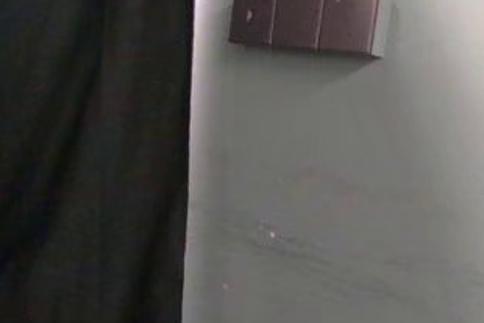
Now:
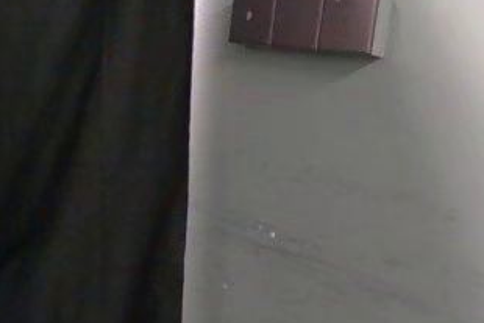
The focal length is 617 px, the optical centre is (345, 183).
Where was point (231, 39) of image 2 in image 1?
[231, 39]
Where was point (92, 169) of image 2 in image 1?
[92, 169]
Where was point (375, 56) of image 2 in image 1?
[375, 56]
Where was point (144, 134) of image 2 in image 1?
[144, 135]
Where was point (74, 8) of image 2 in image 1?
[74, 8]
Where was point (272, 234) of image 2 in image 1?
[272, 234]
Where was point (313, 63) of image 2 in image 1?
[313, 63]
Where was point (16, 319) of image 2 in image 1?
[16, 319]
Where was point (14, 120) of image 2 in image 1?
[14, 120]
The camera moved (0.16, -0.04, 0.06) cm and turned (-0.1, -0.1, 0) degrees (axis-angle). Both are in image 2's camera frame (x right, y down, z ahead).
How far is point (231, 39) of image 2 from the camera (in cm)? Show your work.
Same point in image 1: (231, 39)
Lens distortion: small
Without the rotation = (231, 39) rotated by (0.1, 0.1, 0) degrees = (232, 38)
Shift in x = 232 - 231 = 1 px, too small to triangulate
Estimated depth ≈ 97.5 cm
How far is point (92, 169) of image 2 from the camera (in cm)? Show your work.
Same point in image 1: (92, 169)
Lens distortion: small
Without the rotation = (92, 169) rotated by (0.1, 0.1, 0) degrees = (93, 168)
Shift in x = 93 - 92 = 1 px, too small to triangulate
Estimated depth ≈ 95.4 cm
